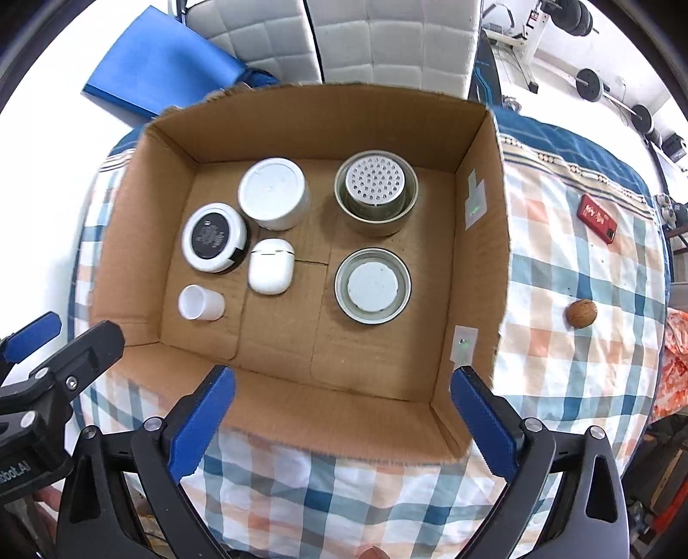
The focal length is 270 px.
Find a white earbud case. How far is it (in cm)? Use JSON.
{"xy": [271, 265], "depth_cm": 24.2}
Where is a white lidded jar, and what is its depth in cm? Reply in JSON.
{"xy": [272, 192], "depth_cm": 22.6}
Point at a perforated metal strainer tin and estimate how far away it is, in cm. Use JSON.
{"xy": [376, 191], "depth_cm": 19.2}
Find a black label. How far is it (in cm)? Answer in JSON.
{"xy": [214, 237], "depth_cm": 24.0}
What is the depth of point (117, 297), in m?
0.20
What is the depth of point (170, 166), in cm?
23.7
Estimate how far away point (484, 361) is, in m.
0.14
